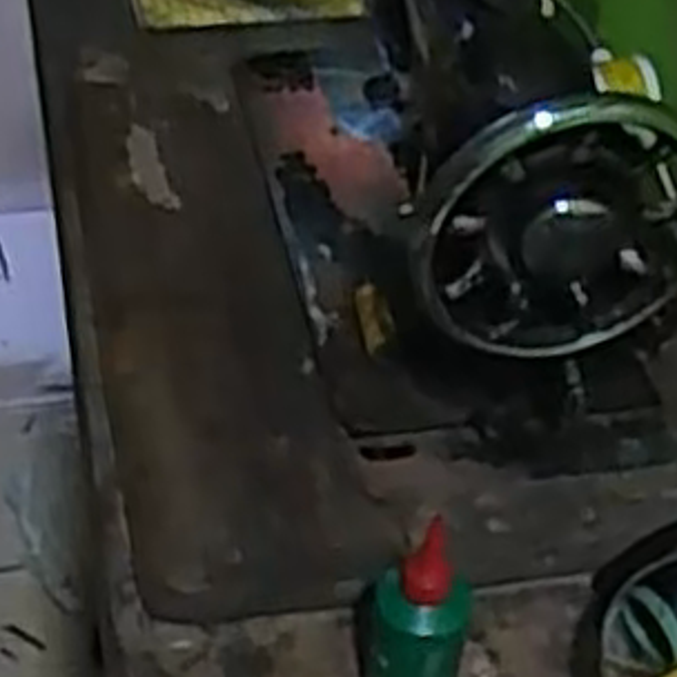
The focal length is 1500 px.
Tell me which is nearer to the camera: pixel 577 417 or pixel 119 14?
pixel 577 417

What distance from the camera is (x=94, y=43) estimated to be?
1068 millimetres

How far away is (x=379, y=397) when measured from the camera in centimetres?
80.5

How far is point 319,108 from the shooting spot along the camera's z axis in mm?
1003

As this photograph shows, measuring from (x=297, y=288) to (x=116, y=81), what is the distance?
0.25 m

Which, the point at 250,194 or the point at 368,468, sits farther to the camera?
the point at 250,194

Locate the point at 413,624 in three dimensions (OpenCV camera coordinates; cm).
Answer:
(3.1, 12.0, 62.8)

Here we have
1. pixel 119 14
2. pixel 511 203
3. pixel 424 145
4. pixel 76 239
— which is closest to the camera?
pixel 511 203

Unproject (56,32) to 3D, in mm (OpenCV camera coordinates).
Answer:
(-202, -219, 1079)

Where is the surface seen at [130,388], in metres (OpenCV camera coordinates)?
(-0.110, 0.027, 0.793)

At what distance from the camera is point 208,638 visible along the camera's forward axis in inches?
27.70

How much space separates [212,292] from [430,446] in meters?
0.16

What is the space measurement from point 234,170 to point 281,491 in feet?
0.95

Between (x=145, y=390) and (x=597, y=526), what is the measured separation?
9.54 inches

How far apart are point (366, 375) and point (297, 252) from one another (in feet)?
0.39

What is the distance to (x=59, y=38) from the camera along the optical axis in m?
1.08

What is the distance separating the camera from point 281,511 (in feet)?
2.40

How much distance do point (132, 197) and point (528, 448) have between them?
30.3 cm

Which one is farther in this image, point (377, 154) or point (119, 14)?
point (119, 14)

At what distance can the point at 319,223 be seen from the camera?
91.3 cm

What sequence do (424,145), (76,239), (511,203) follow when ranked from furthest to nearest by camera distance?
(76,239) → (424,145) → (511,203)

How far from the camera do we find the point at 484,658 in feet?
2.30

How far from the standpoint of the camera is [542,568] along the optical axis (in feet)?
2.42
